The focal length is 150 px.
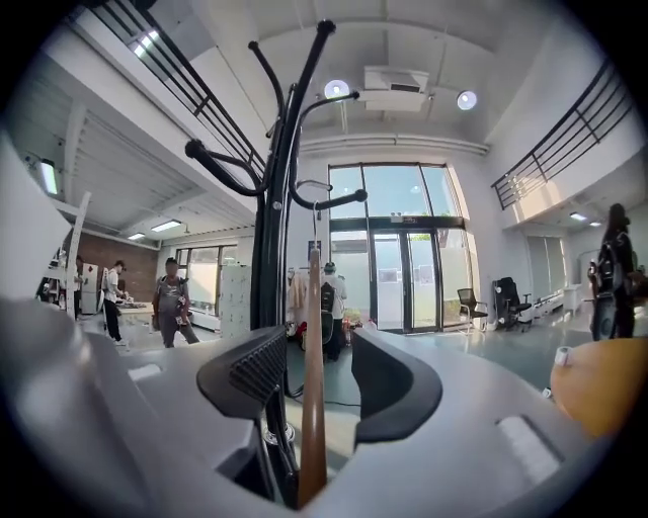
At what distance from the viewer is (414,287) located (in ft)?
9.029

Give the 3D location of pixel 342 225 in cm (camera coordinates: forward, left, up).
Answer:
(325.0, -41.2, 61.9)

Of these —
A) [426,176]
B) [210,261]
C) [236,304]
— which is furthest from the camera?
[210,261]

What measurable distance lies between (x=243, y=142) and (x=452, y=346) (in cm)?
470.8

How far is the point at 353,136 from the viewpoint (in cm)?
290.9

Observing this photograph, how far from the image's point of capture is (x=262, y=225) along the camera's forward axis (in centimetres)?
19.4

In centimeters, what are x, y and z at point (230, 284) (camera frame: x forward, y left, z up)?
(274.3, 185.6, -62.0)

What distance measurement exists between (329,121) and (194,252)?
18.076 ft

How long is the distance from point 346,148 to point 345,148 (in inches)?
1.01

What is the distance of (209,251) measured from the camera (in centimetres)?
381.6

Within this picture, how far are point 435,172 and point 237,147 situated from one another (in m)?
4.385

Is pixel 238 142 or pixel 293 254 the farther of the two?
pixel 293 254

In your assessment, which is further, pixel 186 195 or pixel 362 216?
pixel 362 216

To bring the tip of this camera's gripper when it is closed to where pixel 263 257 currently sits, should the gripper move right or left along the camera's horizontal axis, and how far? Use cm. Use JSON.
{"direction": "left", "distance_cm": 7.0}

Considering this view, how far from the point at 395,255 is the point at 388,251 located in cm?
16.7

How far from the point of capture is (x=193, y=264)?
386.2 cm

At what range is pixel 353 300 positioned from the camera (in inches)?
114.22

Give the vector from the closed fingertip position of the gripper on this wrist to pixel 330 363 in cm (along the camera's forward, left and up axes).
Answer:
(172.4, -10.2, -145.6)

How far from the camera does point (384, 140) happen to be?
9.521ft

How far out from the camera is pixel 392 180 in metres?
3.276

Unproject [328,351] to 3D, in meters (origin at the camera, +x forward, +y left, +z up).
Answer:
(1.930, -0.069, -1.373)

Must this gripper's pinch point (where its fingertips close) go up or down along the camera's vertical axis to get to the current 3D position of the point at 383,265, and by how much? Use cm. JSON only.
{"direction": "down", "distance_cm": 18.5}

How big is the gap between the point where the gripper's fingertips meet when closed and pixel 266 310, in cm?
10.2

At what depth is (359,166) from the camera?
3487 mm

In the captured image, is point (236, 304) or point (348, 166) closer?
point (236, 304)

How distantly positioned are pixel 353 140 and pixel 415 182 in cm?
177.0

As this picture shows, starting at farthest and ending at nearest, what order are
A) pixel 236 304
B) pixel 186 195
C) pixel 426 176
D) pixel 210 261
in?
pixel 210 261, pixel 426 176, pixel 236 304, pixel 186 195
